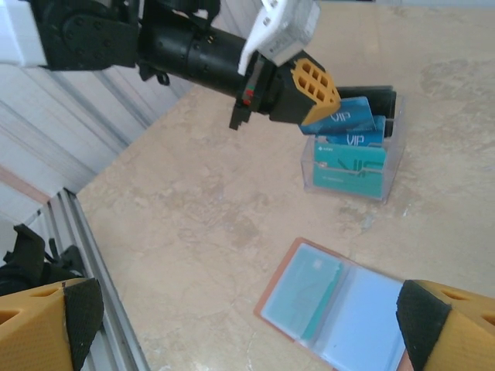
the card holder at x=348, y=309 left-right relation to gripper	right
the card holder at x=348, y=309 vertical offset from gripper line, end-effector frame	down: 17.4 cm
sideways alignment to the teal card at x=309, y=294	right: 6.6 cm
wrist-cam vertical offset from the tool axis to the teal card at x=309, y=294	down: 18.1 cm
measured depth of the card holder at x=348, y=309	30.0 cm
